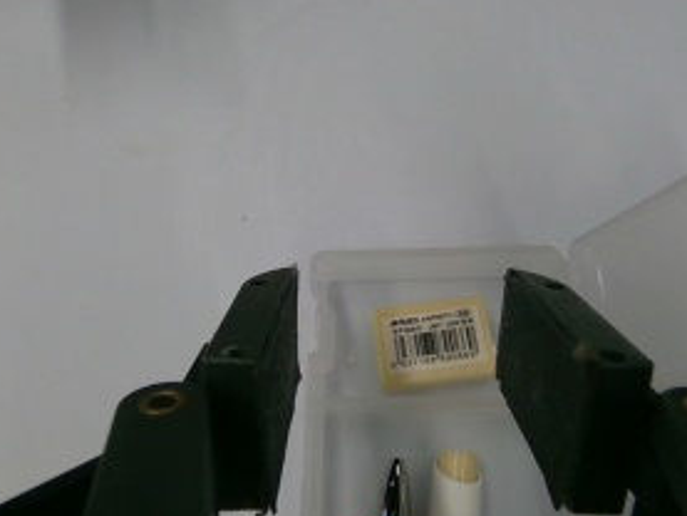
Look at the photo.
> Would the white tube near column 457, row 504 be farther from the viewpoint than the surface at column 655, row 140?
no
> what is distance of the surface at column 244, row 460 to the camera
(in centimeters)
7.3 centimeters
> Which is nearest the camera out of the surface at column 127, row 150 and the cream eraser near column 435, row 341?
the cream eraser near column 435, row 341
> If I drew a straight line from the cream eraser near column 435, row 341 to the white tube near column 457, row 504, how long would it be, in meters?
0.042 meters
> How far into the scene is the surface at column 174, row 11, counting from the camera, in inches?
9.0 inches
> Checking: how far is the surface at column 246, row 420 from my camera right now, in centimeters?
7.1 centimeters
